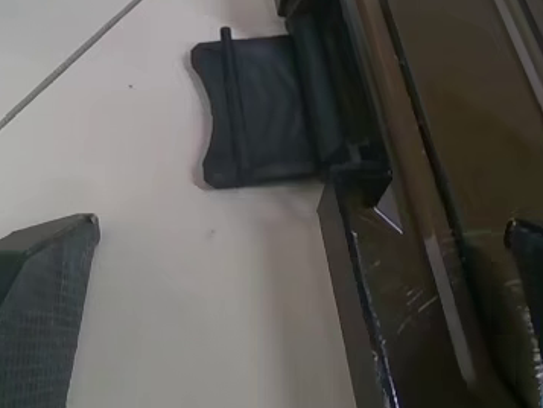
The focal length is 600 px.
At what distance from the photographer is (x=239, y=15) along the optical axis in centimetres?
13.1

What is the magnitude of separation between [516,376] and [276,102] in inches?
2.49

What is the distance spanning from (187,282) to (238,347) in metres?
0.014

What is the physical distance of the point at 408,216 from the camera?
0.353 feet

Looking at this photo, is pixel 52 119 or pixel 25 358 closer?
pixel 25 358

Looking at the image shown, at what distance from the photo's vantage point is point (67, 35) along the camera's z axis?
123 mm

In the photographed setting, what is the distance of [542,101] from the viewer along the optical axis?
128 mm

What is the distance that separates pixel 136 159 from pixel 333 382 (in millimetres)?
53

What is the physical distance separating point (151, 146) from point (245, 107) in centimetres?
2.0

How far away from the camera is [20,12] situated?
0.124 m

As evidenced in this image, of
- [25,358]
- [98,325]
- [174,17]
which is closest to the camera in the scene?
[25,358]

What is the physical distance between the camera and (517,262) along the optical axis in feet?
0.323

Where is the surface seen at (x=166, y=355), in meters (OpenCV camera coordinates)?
(-0.017, 0.024, 0.097)

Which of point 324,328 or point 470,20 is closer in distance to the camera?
point 324,328

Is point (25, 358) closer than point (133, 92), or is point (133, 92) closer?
point (25, 358)

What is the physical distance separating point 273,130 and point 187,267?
3.0 cm

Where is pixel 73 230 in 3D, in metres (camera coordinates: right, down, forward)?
(-0.030, 0.004, 0.090)

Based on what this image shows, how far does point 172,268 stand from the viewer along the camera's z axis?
0.340 ft

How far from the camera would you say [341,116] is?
10.9 centimetres

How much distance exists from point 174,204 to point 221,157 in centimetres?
1.2

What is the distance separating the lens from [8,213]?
103 millimetres

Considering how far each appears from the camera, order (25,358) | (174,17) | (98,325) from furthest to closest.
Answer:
1. (174,17)
2. (98,325)
3. (25,358)

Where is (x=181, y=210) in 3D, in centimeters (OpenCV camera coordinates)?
(-1.6, 0.1, 10.9)
